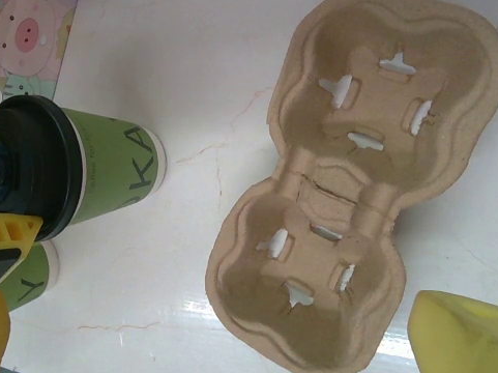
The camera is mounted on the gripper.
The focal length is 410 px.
Which side should I shove the takeout coffee at (85, 176) from, right or left, so it slides out of the frame across the more distant side edge?
=> left
Seen from the wrist camera, if a straight sideways move brings the gripper against the takeout coffee at (85, 176), which side of the takeout coffee at (85, 176), left or right, gets touched?
=> right
To close the horizontal gap between the cardboard carrier at (359, 176) and the gripper by moving only the cardboard carrier at (359, 176), should it be shifted right or left?
=> left
